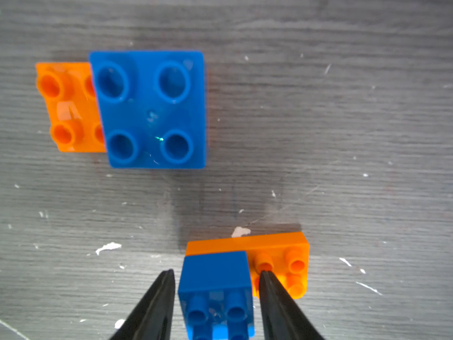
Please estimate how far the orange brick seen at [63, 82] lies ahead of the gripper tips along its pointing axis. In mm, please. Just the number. 9
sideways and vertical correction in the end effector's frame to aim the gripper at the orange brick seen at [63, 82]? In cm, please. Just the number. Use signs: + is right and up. -5.6, 8.4
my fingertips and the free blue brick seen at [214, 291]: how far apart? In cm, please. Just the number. 1.4
